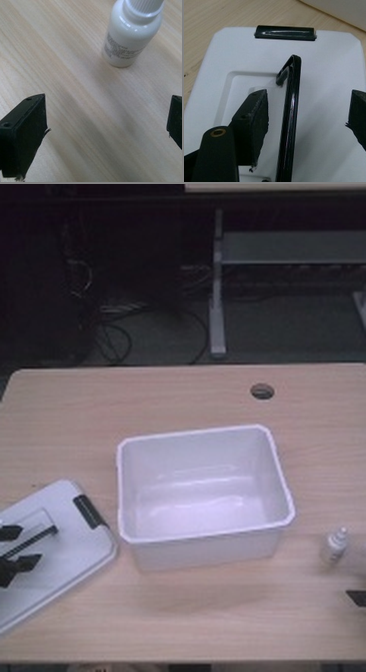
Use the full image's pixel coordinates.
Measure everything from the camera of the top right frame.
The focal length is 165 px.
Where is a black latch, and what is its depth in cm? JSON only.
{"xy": [285, 32], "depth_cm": 18.6}
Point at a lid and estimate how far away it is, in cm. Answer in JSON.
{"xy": [228, 57], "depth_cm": 18.0}
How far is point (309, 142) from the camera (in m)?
0.145
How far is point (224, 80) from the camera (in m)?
0.169
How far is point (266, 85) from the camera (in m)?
0.169
